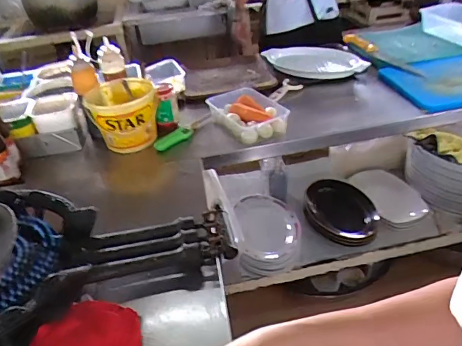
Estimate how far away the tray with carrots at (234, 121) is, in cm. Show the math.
Opposite edges: (213, 96), (281, 134)
Physical size: about 21.9 cm
Size in the image = sqrt((281 - 213)^2 + (134 - 96)^2) = 78 px
Focal length: about 420 px
Depth = focal length * physical size / size in the image = 420 * 21.9 / 78 = 117.9 cm
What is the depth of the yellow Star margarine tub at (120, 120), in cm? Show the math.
Opposite edges: (82, 103), (158, 103)
Physical size: about 20.5 cm
Size in the image = 158 - 82 = 76 px
Depth = focal length * physical size / size in the image = 420 * 20.5 / 76 = 113.3 cm
